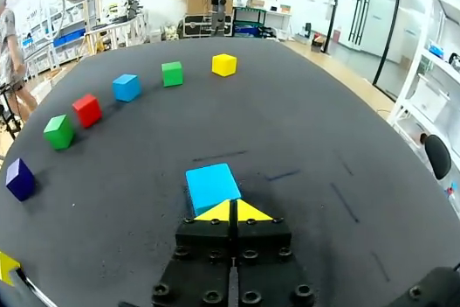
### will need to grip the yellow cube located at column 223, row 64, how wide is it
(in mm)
Approximately 41 mm.

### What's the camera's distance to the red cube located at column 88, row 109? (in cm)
The camera is 17.3 cm from the red cube located at column 88, row 109.

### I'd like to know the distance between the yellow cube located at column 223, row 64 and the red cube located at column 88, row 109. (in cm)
Just about 22.1 cm.

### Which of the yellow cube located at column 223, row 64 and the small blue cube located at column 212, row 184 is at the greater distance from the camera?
The farther one is the yellow cube.

